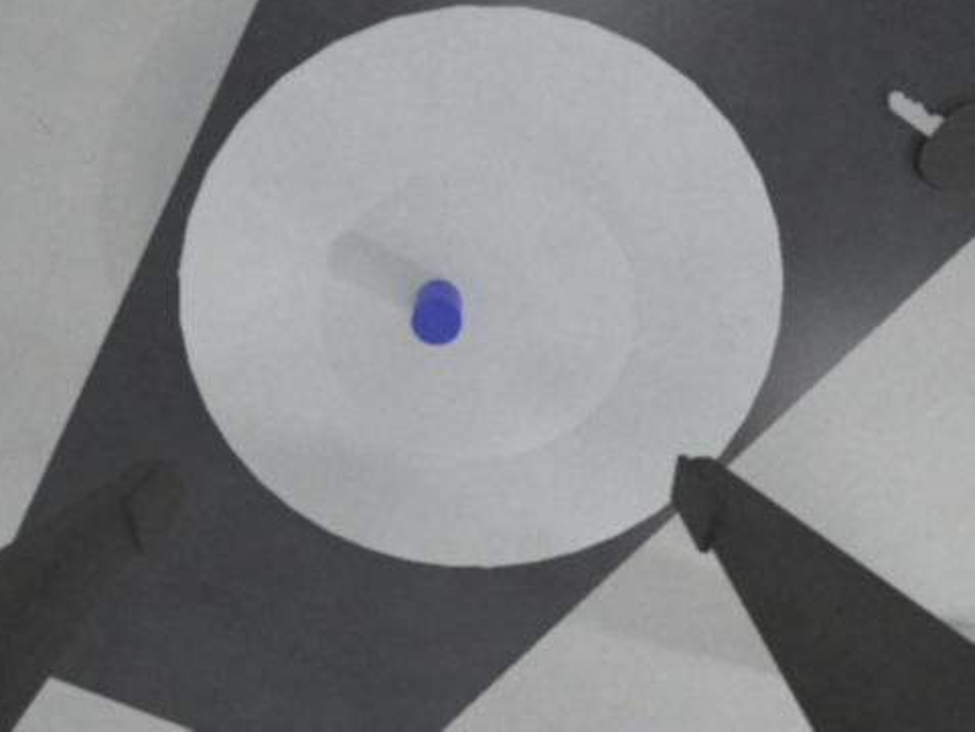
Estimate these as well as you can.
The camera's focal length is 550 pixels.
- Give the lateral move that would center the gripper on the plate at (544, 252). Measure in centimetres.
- 4 centimetres right
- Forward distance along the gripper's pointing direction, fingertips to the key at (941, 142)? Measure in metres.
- 0.10 metres
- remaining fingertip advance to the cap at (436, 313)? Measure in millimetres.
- 83 millimetres
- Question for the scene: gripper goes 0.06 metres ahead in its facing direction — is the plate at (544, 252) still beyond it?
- Yes
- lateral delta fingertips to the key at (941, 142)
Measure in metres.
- 0.17 metres right
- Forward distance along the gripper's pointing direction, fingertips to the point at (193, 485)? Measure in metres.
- 0.11 metres
